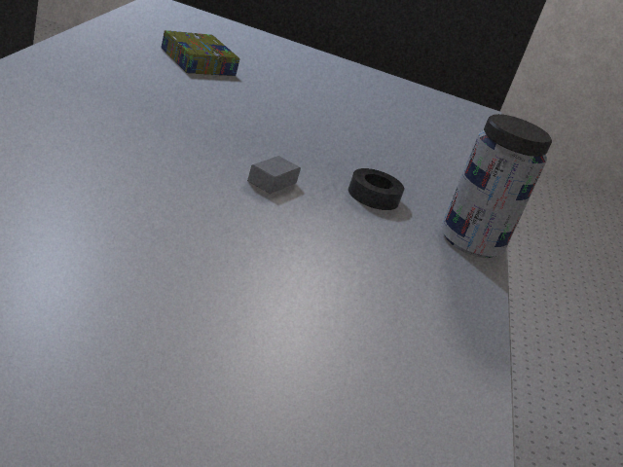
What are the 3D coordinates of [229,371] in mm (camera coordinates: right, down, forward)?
(-57, 95, 557)

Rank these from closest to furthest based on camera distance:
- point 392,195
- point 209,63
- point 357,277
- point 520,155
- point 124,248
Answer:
1. point 124,248
2. point 357,277
3. point 520,155
4. point 392,195
5. point 209,63

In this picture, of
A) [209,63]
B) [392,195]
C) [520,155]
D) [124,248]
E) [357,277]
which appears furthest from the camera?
[209,63]

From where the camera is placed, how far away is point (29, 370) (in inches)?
19.86

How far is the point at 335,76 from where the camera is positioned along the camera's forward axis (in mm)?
1205

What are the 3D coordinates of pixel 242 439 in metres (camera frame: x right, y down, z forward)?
(-0.043, 0.129, 0.504)

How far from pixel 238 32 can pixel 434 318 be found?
724mm

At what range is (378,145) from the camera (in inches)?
39.68

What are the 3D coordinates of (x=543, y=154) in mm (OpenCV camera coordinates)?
(221, -76, 768)

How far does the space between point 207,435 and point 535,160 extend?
0.431 m

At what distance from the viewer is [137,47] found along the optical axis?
1.074 m

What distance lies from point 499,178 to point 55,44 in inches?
22.72

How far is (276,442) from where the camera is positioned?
1.674 ft

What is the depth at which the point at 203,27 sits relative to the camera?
123.2 cm

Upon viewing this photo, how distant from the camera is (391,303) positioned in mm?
693

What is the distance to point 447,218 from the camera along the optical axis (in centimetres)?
82.3

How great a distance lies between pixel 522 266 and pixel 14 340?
8.305 ft

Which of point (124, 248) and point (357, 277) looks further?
point (357, 277)

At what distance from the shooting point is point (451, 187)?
3.137 ft

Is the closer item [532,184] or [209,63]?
[532,184]

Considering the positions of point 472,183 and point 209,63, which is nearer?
point 472,183

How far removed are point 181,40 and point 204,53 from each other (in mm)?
46

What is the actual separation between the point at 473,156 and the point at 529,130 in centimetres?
5.8
